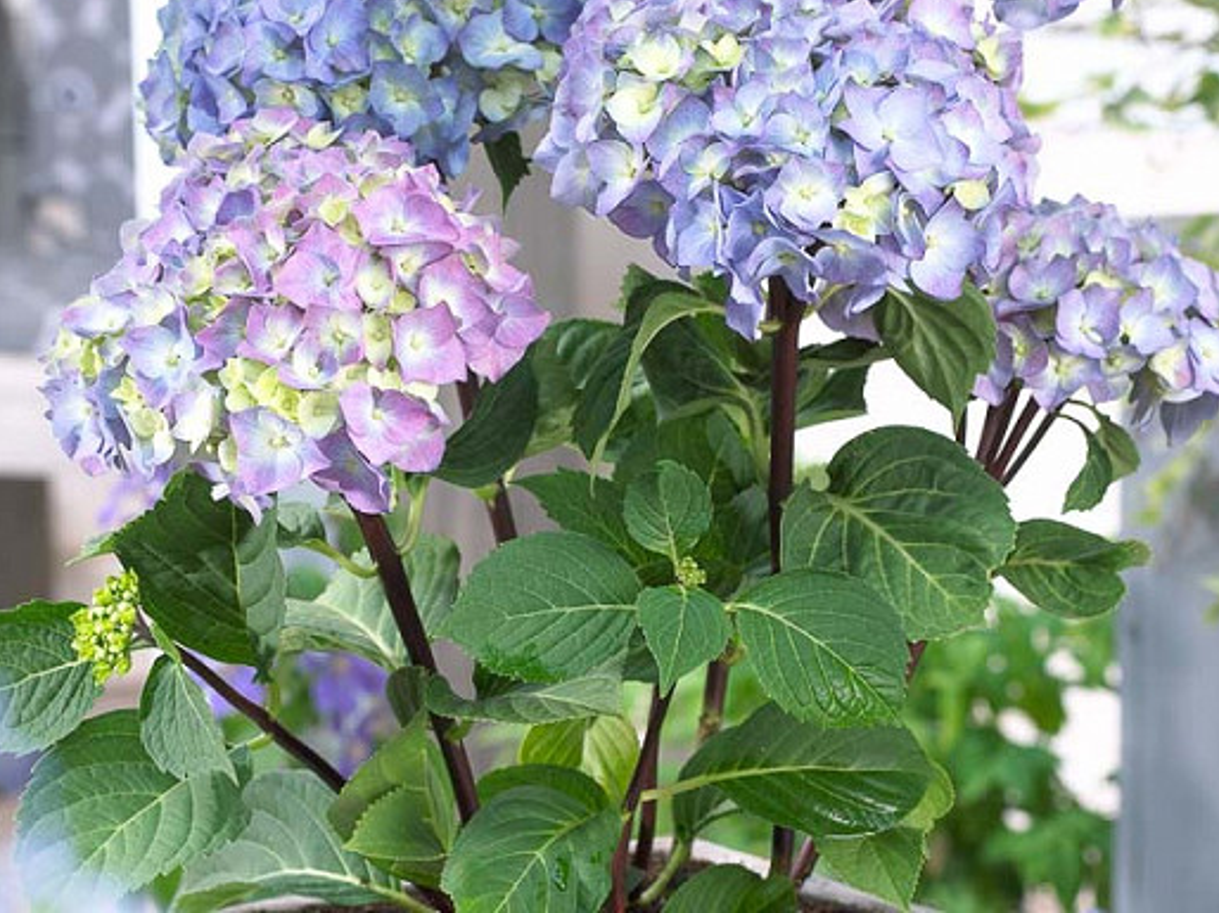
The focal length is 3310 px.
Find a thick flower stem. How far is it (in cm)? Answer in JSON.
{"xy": [781, 468], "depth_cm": 111.7}
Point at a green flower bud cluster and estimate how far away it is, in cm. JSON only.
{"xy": [107, 627], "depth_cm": 105.0}
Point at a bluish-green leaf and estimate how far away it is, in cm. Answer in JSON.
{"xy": [115, 816], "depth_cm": 105.6}
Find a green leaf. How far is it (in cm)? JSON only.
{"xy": [809, 774], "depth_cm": 109.7}
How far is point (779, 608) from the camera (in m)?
1.039
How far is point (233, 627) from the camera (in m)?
1.074
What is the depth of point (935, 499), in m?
1.099
